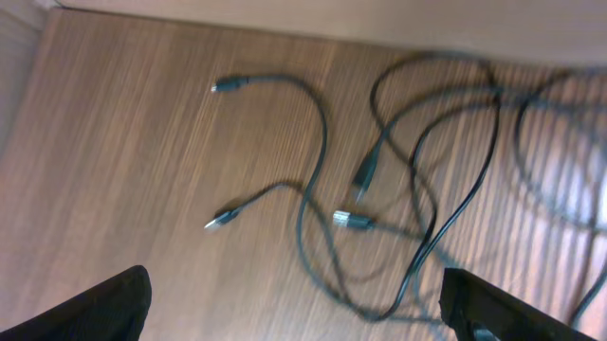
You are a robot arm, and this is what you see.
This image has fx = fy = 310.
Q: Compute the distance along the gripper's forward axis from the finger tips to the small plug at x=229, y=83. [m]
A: 0.247 m.
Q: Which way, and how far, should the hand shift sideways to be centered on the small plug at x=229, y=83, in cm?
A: 7.4 cm to the left.
